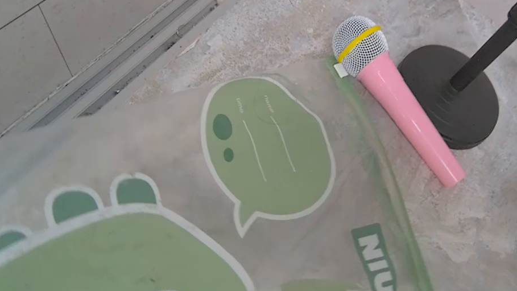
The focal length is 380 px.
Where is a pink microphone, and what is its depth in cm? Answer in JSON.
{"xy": [362, 56], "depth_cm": 35.2}
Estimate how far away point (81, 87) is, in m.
0.353
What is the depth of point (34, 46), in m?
0.308
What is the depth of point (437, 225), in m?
0.333
